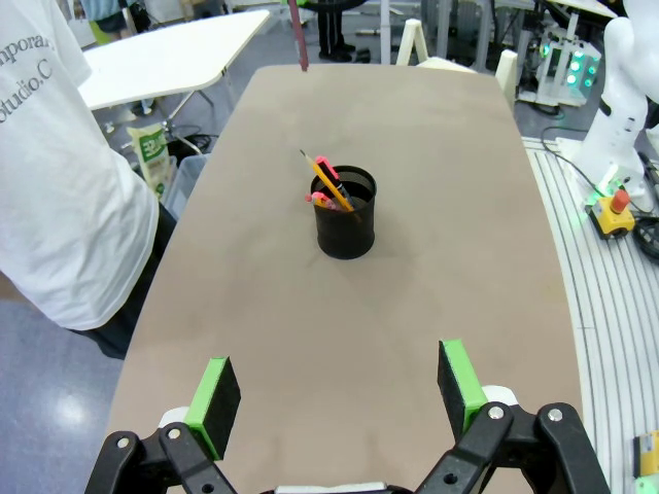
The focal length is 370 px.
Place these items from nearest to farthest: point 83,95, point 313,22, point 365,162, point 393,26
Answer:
1. point 365,162
2. point 83,95
3. point 393,26
4. point 313,22

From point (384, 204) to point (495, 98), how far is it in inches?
17.07

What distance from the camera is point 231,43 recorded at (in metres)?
1.010

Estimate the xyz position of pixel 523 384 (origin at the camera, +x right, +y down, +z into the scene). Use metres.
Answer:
(0.236, 0.159, 0.395)

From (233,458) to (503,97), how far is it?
86.2 cm

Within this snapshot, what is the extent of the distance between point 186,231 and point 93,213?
168mm

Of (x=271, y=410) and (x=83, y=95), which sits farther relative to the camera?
(x=83, y=95)

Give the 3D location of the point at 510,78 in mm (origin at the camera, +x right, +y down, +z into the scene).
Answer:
(576, -561, 1009)

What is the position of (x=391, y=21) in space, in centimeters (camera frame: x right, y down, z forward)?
(59.2, -224.4, 308.5)

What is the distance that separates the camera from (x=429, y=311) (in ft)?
1.521

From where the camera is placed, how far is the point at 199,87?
2.879ft

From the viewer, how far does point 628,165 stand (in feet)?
2.126

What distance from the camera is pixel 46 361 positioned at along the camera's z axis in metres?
1.439

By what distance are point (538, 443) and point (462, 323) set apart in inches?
15.12

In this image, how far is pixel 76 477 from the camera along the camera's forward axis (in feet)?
3.700

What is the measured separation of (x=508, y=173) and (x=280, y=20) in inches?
150.73

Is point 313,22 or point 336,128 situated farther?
point 313,22

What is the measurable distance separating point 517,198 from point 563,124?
7.366 ft

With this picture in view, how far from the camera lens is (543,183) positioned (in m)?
0.759

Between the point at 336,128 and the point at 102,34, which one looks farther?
the point at 102,34

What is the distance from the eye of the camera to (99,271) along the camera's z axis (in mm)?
558

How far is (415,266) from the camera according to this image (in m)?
0.505

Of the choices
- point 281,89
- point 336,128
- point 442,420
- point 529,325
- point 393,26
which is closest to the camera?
point 442,420
